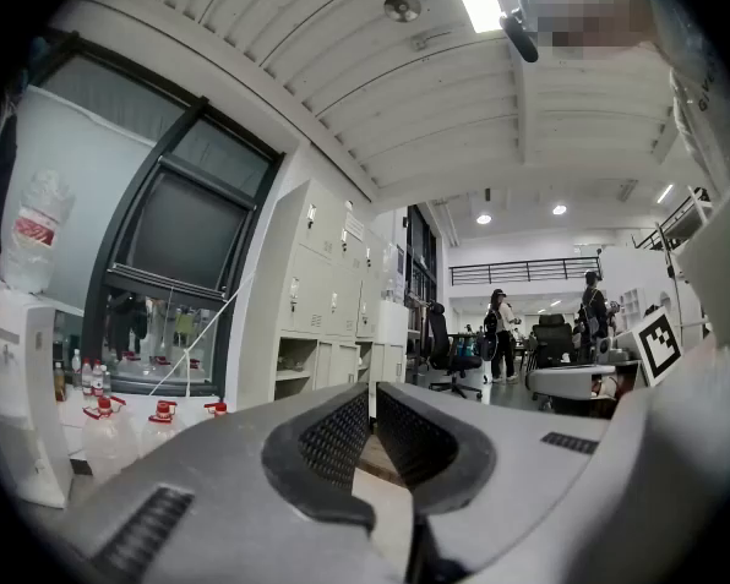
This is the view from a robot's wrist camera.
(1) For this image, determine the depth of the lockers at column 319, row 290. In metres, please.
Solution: 1.06
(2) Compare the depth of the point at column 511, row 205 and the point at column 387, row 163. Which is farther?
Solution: point at column 511, row 205
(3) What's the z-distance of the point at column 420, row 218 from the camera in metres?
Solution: 5.35
